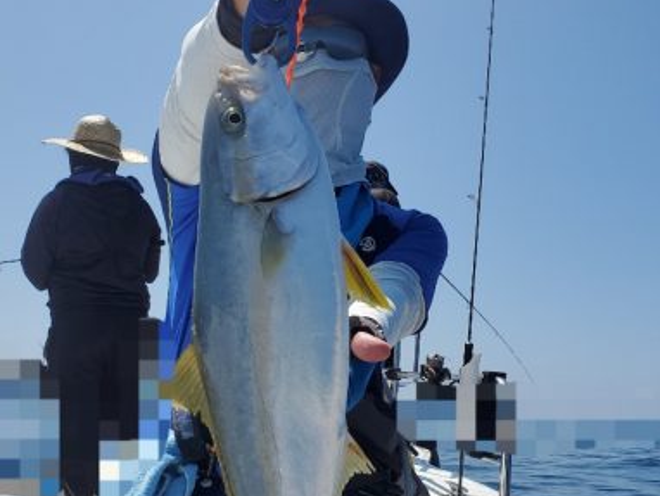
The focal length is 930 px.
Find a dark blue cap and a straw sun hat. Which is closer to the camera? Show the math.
Dark blue cap: pixel (368, 23), depth ≈ 166.5 cm
Straw sun hat: pixel (99, 140), depth ≈ 333.3 cm
Compare the depths: 166.5 < 333.3
Closer to the camera: dark blue cap
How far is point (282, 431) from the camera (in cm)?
120.2
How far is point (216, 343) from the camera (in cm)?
119.1
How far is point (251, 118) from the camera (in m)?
1.19
